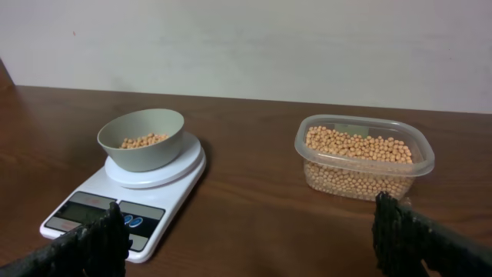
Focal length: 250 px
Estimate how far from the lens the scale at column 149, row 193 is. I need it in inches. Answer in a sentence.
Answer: The range from the camera to the scale at column 149, row 193 is 12.9 in.
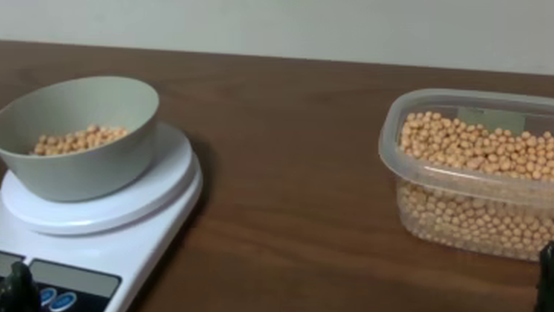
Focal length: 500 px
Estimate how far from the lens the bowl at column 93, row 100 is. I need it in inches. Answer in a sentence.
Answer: The range from the camera to the bowl at column 93, row 100 is 16.1 in.
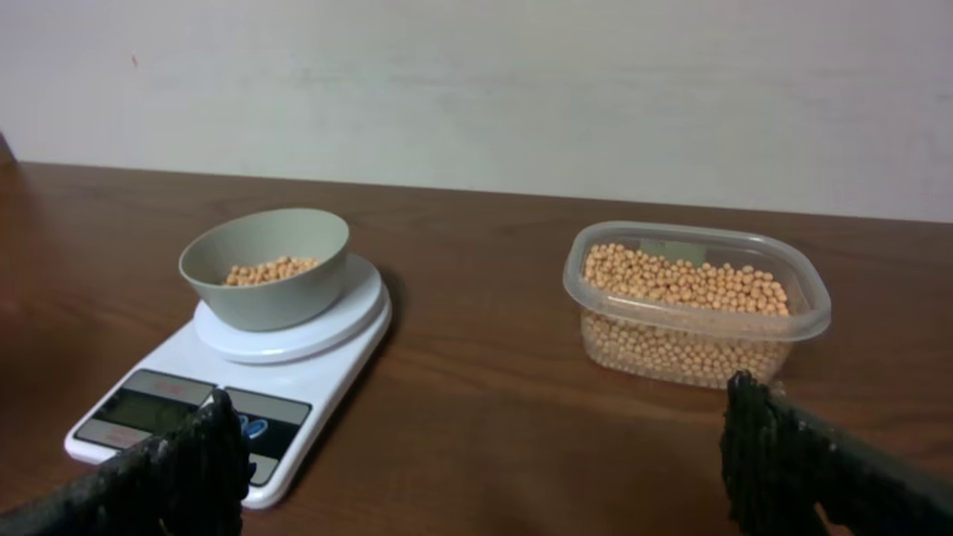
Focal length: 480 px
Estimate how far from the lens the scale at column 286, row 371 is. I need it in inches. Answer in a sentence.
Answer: The range from the camera to the scale at column 286, row 371 is 12.9 in.
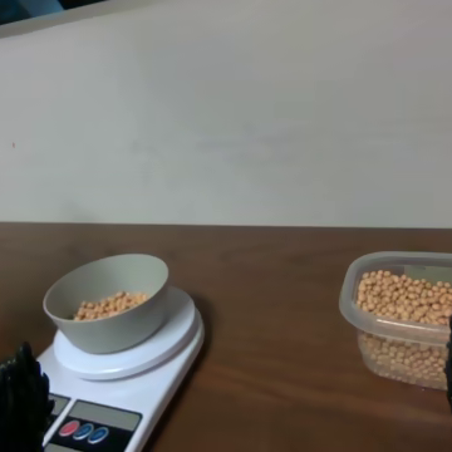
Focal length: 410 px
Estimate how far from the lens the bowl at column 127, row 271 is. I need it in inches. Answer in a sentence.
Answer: The range from the camera to the bowl at column 127, row 271 is 17.6 in.
